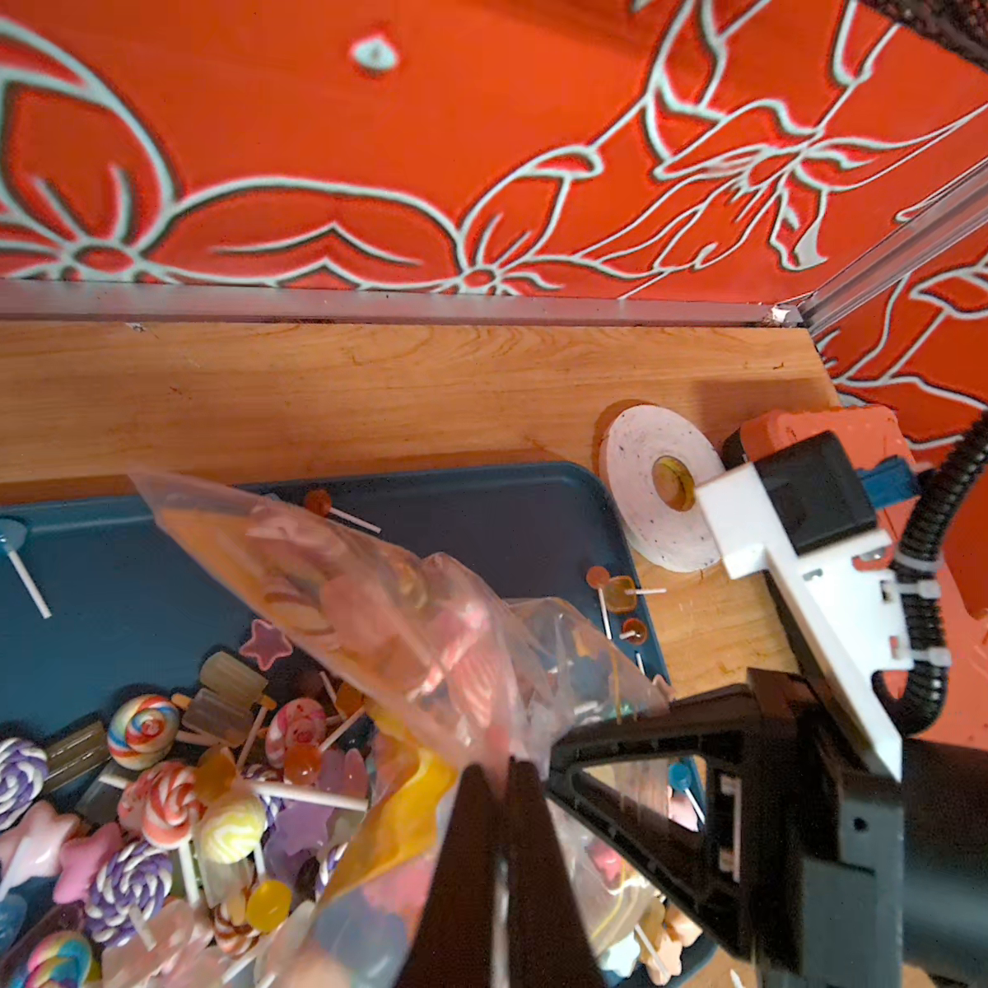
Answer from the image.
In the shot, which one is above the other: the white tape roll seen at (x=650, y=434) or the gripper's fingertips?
the white tape roll seen at (x=650, y=434)

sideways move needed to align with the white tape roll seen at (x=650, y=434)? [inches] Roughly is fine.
right by 5

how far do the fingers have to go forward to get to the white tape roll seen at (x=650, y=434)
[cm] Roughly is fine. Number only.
33

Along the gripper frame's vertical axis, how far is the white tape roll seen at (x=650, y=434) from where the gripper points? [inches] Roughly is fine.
down by 3

